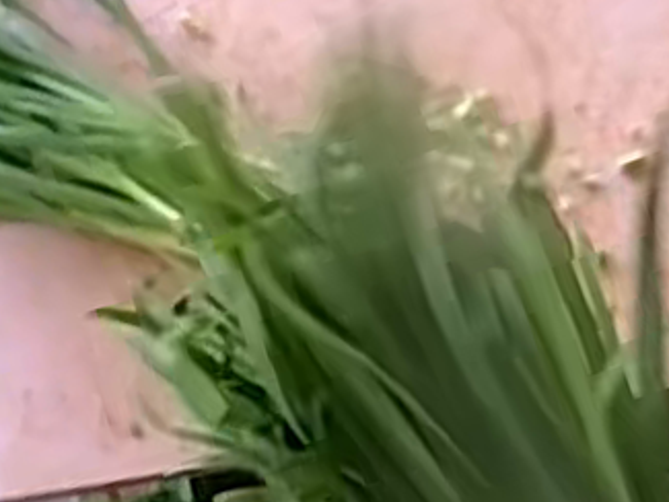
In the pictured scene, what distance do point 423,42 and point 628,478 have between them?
1.177ft

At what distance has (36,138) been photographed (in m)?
0.705

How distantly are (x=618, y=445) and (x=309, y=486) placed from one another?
10.9cm

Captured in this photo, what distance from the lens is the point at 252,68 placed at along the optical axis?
2.515 feet

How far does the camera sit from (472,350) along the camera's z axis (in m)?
0.479

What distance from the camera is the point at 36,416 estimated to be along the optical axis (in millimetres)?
690

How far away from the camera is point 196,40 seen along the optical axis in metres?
0.774

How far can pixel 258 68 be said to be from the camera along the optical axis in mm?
766

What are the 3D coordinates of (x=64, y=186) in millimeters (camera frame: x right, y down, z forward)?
(-133, -32, 707)

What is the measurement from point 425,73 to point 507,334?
0.294m

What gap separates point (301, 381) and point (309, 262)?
0.156 ft

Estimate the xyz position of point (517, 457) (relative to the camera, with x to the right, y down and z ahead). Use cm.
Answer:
(6.1, 6.8, 47.2)

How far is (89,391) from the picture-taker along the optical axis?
0.694 m

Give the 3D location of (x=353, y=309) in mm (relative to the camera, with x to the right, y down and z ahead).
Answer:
(6, 20, 478)

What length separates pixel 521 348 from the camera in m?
0.484

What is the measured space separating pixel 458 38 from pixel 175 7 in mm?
157

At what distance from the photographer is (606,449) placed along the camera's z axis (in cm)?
46.0
